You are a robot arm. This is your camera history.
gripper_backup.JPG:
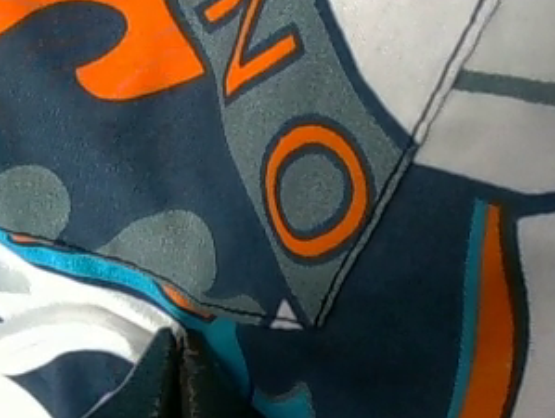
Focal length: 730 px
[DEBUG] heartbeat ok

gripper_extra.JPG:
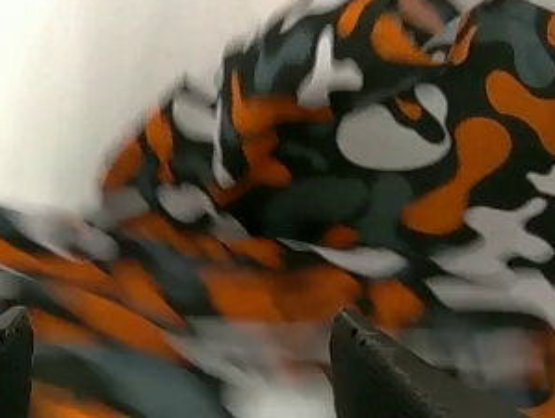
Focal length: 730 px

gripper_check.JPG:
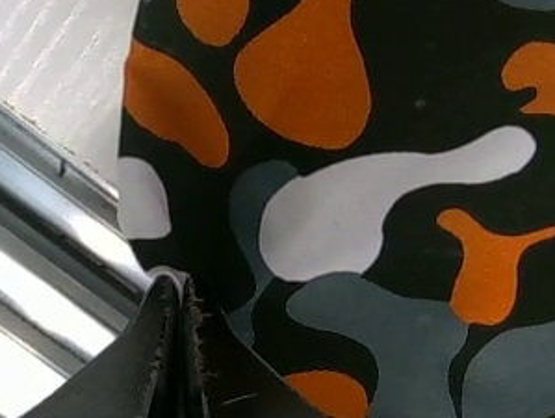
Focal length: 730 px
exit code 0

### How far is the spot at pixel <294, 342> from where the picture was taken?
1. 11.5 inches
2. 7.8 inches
2.

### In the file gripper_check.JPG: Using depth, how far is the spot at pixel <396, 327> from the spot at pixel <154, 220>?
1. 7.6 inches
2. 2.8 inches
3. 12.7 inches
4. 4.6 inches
2.

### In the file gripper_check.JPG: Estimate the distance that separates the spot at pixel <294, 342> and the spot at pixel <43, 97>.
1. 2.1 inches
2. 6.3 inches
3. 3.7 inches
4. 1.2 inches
3.

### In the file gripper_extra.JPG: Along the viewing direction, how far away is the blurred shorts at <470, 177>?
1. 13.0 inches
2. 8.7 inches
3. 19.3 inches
1.

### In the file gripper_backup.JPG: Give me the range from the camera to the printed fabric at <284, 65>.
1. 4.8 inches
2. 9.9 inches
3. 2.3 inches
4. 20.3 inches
1.

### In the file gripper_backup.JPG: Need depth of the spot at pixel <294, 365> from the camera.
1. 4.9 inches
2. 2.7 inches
1.

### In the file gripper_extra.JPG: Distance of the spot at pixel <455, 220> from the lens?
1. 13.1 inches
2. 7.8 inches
1.

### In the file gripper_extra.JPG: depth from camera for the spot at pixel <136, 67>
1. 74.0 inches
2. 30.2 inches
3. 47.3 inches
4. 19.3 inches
4.

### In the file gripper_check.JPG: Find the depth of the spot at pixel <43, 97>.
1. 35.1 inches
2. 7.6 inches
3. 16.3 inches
2.

